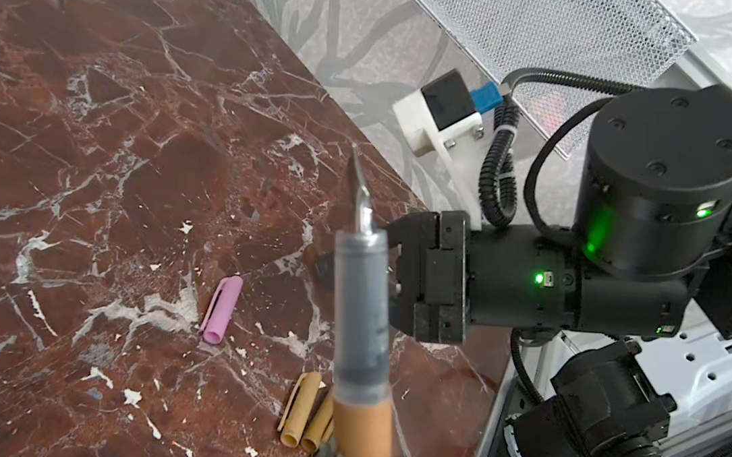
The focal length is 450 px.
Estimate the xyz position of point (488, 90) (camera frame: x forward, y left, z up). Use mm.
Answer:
(279, -75, 79)

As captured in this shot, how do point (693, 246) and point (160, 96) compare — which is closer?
point (693, 246)

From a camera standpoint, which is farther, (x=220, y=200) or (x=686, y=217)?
(x=220, y=200)

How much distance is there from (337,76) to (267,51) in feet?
0.522

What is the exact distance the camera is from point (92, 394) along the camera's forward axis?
261 millimetres

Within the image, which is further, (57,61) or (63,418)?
(57,61)

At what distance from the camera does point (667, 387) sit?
1.233ft

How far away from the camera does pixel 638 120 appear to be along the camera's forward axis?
18.9 cm

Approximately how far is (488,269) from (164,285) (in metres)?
0.231

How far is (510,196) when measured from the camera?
0.863 feet

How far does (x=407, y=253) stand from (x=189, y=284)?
18.5cm

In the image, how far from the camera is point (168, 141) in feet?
1.413

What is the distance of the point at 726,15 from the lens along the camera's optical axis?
561 mm

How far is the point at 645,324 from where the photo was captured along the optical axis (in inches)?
9.13

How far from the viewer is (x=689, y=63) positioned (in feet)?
1.882

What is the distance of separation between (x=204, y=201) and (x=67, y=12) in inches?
9.32

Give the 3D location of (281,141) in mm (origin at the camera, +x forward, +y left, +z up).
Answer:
(558, 104, 100)

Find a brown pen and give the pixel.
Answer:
(361,356)
